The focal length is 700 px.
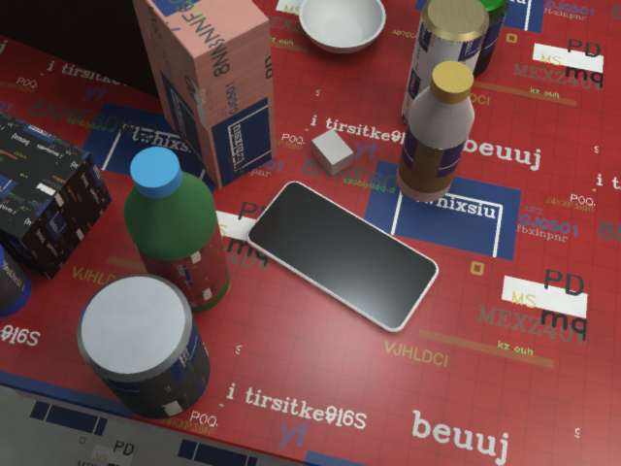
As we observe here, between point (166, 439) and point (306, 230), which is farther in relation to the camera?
point (166, 439)

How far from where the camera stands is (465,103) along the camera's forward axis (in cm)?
52.3

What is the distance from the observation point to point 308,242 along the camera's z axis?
0.591m

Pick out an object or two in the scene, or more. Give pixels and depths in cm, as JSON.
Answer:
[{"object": "bottle", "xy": [437, 133], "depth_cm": 53.4}, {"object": "box", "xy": [213, 80], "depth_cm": 50.3}]

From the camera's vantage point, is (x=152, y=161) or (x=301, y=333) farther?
(x=301, y=333)

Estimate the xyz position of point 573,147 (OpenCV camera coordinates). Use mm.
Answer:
(246, -80, 650)

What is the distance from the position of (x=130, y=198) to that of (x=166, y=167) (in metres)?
0.047

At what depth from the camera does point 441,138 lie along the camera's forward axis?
536 millimetres

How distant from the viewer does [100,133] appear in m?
0.651

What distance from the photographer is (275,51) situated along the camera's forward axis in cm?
70.0

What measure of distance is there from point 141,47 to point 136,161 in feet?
0.631

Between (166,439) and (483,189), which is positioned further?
(166,439)

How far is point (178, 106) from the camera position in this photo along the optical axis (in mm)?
588

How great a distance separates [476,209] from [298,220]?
15.9cm

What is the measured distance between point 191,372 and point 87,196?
0.188 m

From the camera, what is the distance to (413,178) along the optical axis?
594mm

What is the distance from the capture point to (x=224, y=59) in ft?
1.618

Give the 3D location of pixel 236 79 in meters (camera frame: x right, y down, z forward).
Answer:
(-0.055, -0.114, 0.518)
